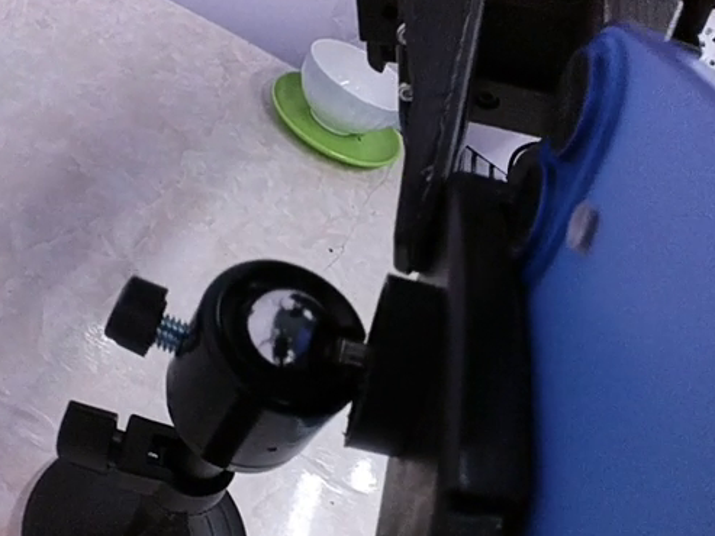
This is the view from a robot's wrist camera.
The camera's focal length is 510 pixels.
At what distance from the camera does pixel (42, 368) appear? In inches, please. 9.2 inches
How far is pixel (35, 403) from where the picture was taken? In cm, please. 22.1 centimeters
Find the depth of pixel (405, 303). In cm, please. 7.2 centimeters
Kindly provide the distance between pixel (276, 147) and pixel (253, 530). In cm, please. 33.1 centimeters
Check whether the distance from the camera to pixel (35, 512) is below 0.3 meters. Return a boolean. True
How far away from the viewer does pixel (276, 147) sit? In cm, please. 45.8 centimeters
